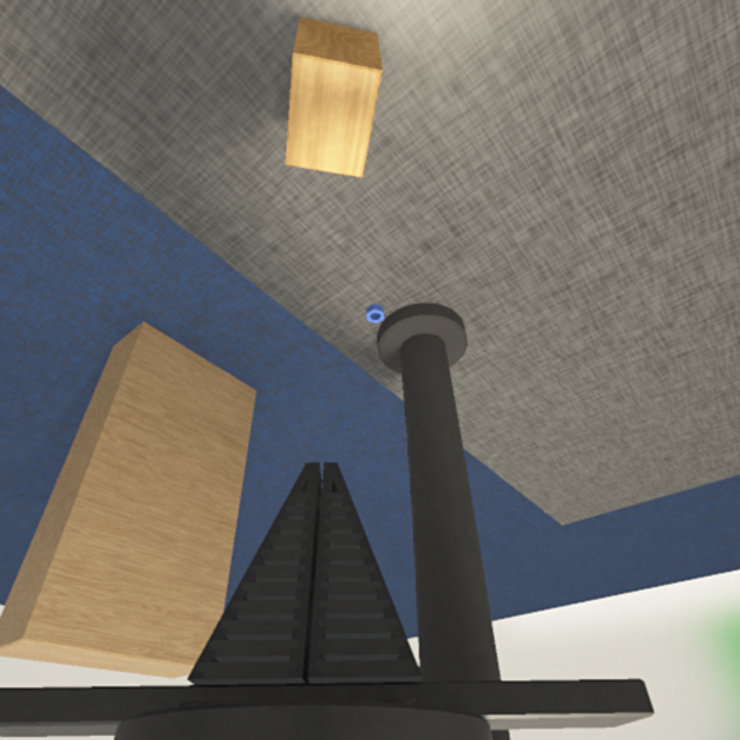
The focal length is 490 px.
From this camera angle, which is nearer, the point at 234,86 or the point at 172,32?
the point at 172,32

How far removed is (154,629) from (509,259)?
1.192 meters

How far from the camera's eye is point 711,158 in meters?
0.369

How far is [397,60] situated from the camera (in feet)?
1.023

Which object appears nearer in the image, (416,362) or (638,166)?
(638,166)

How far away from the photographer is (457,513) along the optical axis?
344 mm

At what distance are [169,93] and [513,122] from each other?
0.233m

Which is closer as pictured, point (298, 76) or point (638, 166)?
point (298, 76)

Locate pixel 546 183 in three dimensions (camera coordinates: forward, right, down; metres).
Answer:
(0.380, 0.137, -0.144)

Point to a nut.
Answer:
(374,309)

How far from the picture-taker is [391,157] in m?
0.360

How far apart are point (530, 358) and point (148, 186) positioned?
400 millimetres

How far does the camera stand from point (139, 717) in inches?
3.06

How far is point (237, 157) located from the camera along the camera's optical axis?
0.356 metres

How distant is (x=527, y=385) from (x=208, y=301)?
3.748 ft

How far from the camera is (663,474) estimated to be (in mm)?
755

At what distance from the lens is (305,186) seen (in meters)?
0.375

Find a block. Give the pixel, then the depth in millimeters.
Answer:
(333,97), 268 millimeters

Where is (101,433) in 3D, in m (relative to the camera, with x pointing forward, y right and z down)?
(1.260, -0.687, 0.162)
